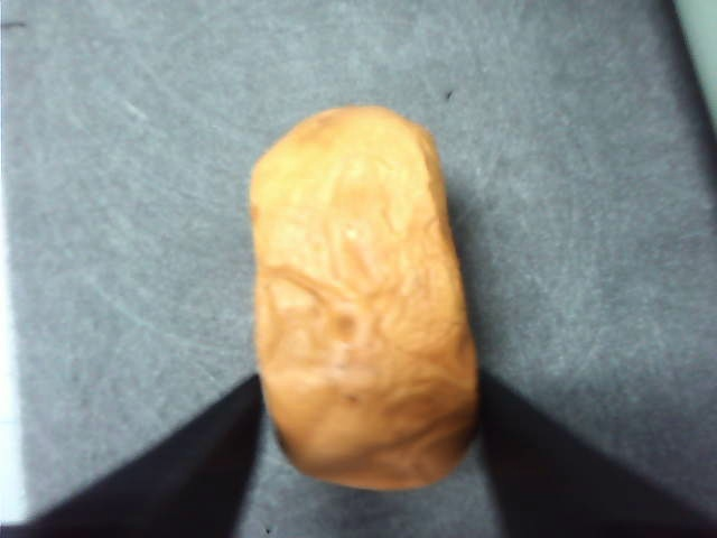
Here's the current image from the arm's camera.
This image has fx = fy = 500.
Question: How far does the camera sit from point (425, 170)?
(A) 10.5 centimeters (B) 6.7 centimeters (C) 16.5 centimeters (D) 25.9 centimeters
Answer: (A) 10.5 centimeters

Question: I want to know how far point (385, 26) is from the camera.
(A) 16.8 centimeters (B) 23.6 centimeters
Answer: (A) 16.8 centimeters

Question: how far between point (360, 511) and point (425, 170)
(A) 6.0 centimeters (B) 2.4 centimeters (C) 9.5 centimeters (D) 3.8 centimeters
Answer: (C) 9.5 centimeters

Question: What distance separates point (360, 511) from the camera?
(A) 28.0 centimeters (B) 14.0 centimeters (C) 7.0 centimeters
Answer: (B) 14.0 centimeters

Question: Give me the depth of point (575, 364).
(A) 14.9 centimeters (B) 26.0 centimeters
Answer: (A) 14.9 centimeters

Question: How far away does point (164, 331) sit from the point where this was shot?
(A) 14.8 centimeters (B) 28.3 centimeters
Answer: (A) 14.8 centimeters

